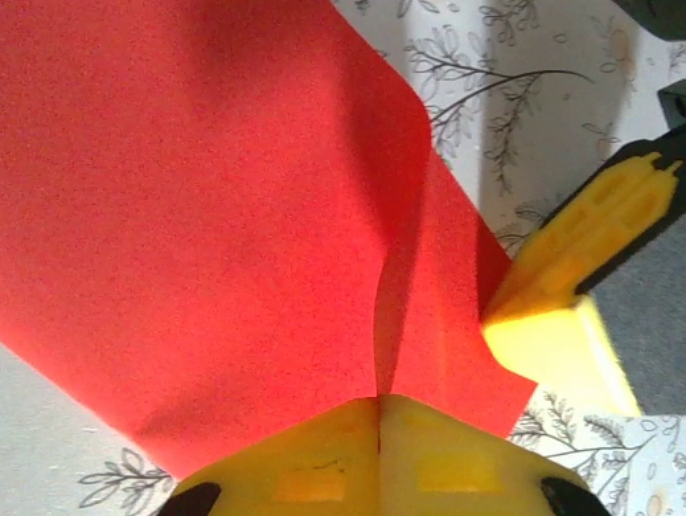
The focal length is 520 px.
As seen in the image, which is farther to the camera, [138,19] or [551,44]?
[551,44]

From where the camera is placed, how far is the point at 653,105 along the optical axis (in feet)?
0.638

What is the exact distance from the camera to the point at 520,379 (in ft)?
0.503

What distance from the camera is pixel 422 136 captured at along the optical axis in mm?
136

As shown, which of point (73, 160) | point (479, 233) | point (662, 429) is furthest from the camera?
point (662, 429)

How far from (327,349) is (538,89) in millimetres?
108

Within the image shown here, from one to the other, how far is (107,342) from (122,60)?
0.176ft

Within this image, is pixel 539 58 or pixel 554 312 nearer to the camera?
pixel 554 312

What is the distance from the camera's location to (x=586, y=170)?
17.2 centimetres

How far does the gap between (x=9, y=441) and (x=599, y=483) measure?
173 mm

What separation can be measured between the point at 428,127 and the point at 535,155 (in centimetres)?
4.4

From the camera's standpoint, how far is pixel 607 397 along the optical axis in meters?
0.120

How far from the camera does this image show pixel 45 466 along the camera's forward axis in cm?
9.4

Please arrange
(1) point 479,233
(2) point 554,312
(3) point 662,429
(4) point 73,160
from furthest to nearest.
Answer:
1. (3) point 662,429
2. (1) point 479,233
3. (2) point 554,312
4. (4) point 73,160

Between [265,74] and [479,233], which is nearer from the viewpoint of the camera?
[265,74]

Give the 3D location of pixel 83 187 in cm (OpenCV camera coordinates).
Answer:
(-4.7, -1.3, 9.6)

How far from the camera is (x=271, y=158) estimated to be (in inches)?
4.50

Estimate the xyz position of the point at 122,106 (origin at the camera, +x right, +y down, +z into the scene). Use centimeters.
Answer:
(-4.2, -2.9, 9.9)

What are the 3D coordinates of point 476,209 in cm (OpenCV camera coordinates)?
(3.8, -1.4, 14.6)

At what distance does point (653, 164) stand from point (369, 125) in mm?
71

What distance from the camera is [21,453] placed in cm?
9.2

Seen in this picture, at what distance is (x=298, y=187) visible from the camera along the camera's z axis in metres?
0.117

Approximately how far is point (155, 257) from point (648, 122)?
18.8 centimetres
